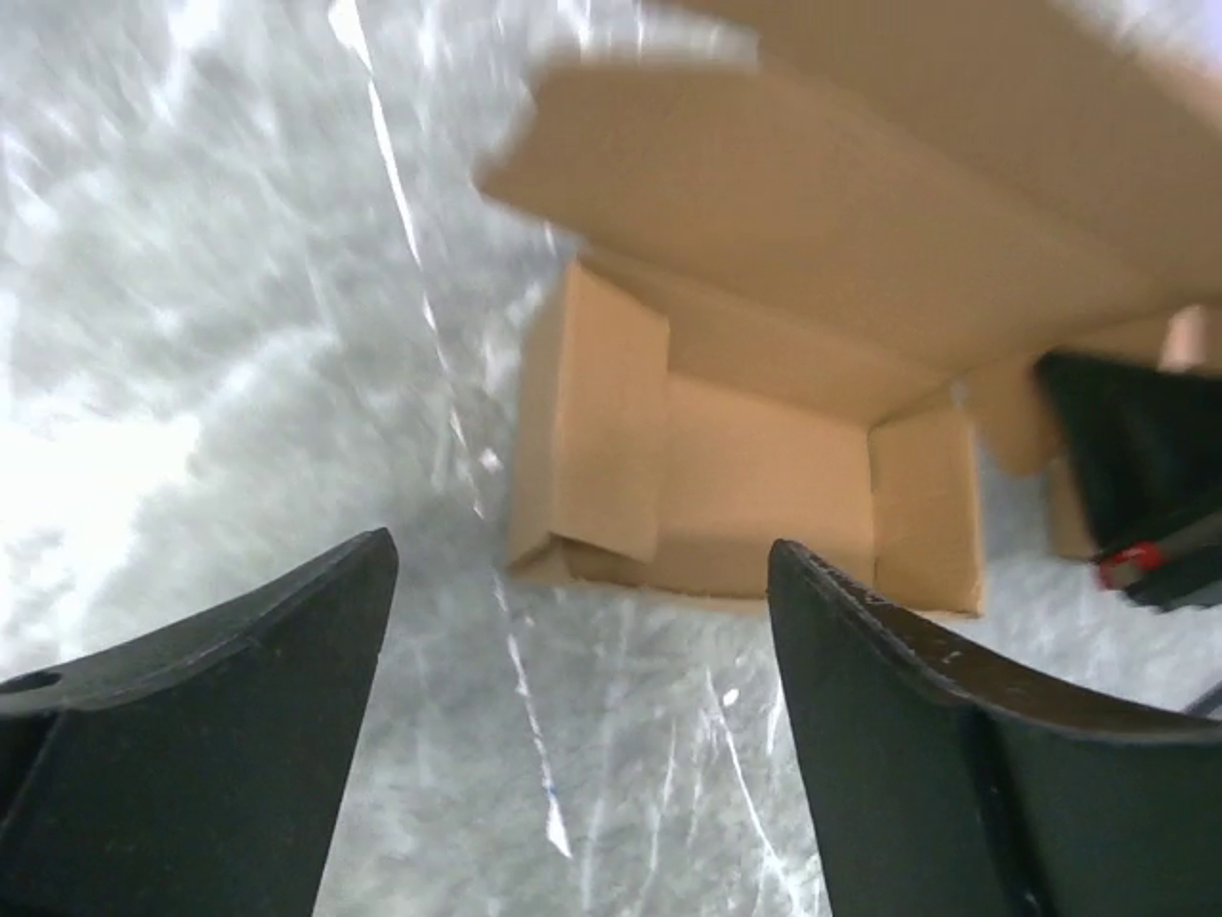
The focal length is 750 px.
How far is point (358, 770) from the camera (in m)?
0.25
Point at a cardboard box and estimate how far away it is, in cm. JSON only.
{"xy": [846, 234], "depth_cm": 22.3}
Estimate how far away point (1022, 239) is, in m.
0.22
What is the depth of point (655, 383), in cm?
25.1
